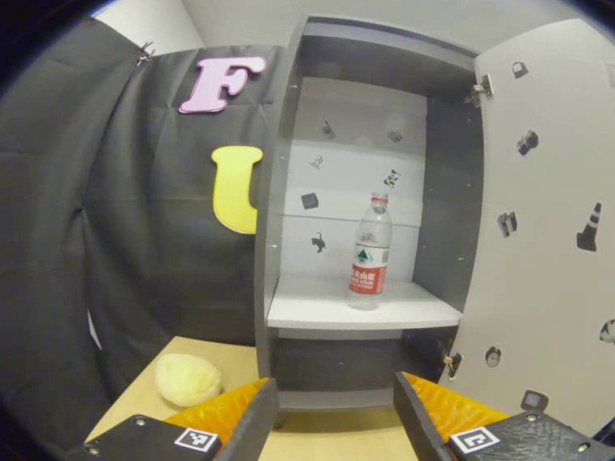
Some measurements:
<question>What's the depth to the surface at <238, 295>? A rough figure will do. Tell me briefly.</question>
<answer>Close to 446 mm.</answer>
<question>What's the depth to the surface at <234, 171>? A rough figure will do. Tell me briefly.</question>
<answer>Close to 424 mm.</answer>
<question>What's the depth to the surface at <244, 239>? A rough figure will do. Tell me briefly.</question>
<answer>Close to 444 mm.</answer>
